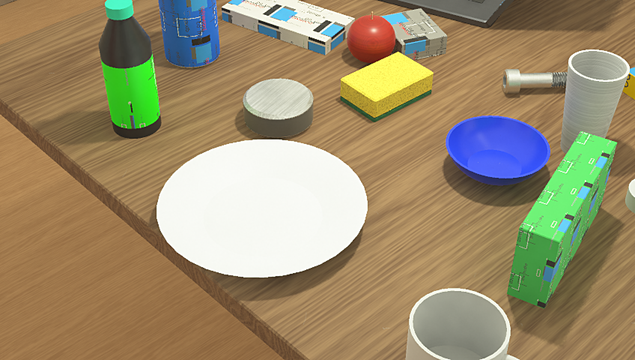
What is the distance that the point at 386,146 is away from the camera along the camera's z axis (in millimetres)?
1079

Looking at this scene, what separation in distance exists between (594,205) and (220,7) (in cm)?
64.7

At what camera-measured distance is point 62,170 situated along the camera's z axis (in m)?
2.127

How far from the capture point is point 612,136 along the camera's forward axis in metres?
1.093

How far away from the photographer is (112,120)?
1091 millimetres

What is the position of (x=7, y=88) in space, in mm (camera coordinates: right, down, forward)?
(-400, -117, 1175)

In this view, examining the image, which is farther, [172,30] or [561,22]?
[561,22]

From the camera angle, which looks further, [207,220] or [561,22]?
[561,22]

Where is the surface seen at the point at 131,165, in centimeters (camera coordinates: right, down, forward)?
(-21.5, -1.7, 105.2)

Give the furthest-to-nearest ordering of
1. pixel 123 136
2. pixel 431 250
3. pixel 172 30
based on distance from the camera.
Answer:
pixel 172 30, pixel 123 136, pixel 431 250

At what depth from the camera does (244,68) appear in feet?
3.975

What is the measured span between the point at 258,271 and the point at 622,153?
46.6 centimetres

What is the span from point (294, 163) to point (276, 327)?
9.25 inches

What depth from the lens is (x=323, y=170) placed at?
1021 millimetres

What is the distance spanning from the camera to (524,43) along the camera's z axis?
126.1 cm

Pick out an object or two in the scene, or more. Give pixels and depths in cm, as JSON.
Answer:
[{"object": "box", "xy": [416, 34], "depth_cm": 122.3}]

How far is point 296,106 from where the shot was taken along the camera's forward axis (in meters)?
1.083

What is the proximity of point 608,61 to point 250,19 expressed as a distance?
499mm
